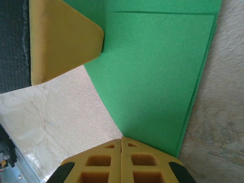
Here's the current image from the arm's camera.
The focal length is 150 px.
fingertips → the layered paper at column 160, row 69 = 2 in
